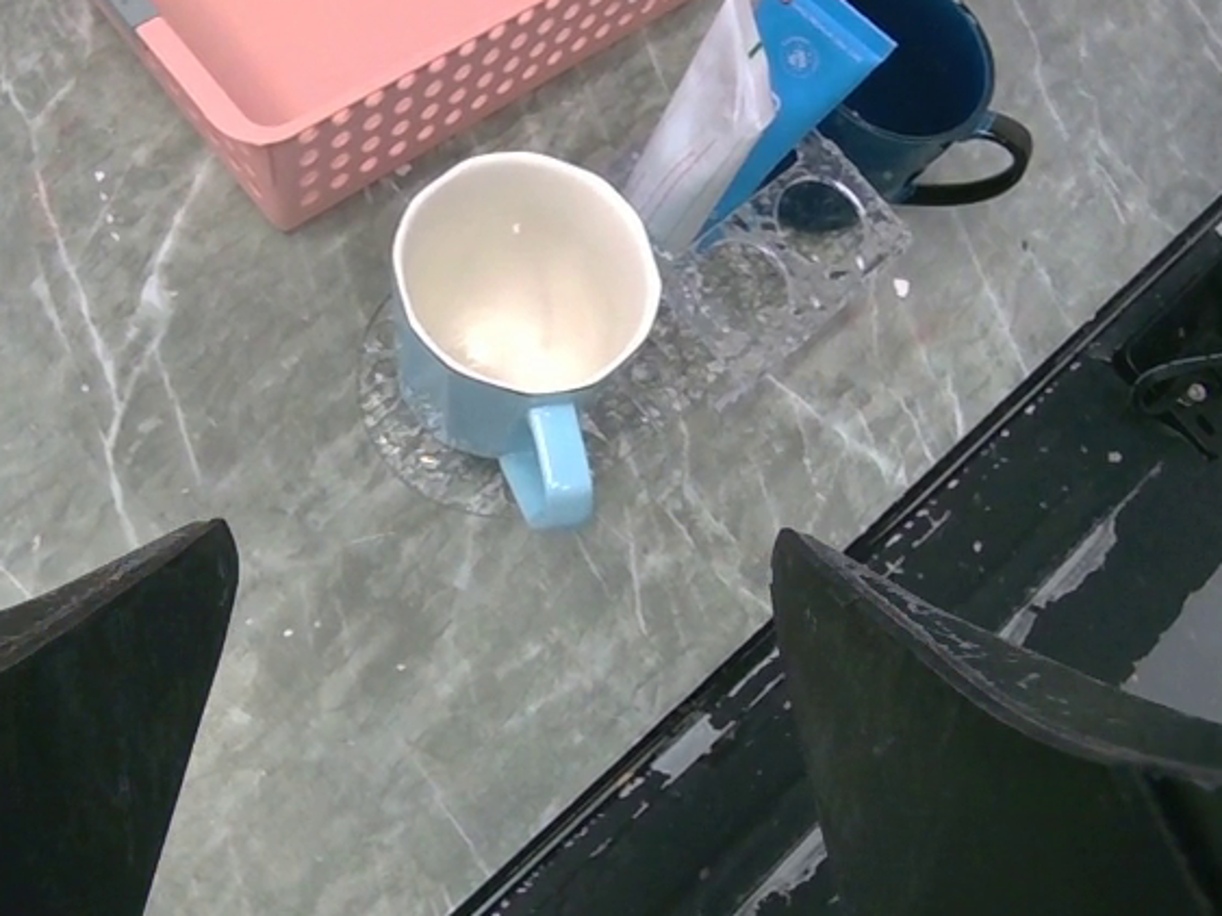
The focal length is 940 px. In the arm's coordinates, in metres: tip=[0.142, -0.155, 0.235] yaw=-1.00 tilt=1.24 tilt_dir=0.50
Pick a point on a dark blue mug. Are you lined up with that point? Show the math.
Dark blue mug: pixel (914, 111)
Where the gripper would land if lowered vertically: (400, 676)
Error right in the image: about 0.216 m
Error up in the image: about 0.255 m
Image right, in the arm's axes = (cos(yaw), sin(yaw)) = (cos(-1.00), sin(-1.00)) = (0.540, -0.841)
Image up, in the arm's axes = (-sin(yaw), cos(yaw)) = (0.841, 0.540)
Move = error right * image right + error up * image up = 0.216 * (0.540, -0.841) + 0.255 * (0.841, 0.540) = (0.331, -0.044) m
New position = tip + move = (0.142, -0.155) + (0.331, -0.044) = (0.473, -0.199) m
Length of the move = sqrt(0.331^2 + (-0.044)^2) = 0.334 m
Lined up (within 0.02 m)? 0.334 >= 0.02, so no
